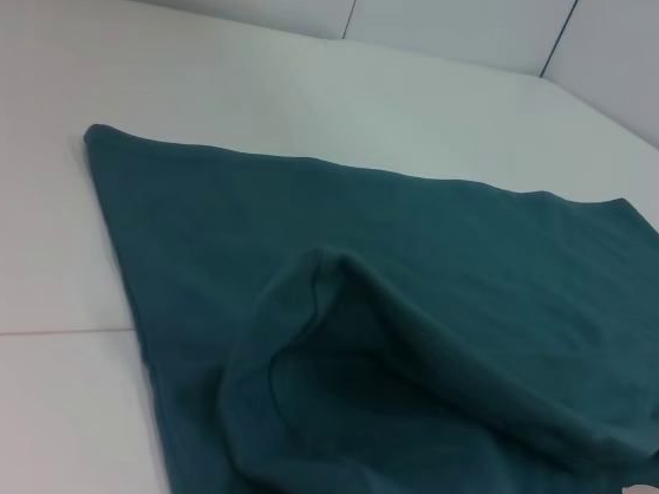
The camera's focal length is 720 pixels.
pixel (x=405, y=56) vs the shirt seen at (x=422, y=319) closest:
shirt seen at (x=422, y=319)
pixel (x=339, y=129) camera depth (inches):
26.6
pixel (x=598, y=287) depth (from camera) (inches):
21.4
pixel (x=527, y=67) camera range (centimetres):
112.1
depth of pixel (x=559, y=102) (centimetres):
102.8
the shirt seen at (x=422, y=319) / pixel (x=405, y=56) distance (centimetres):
73.8
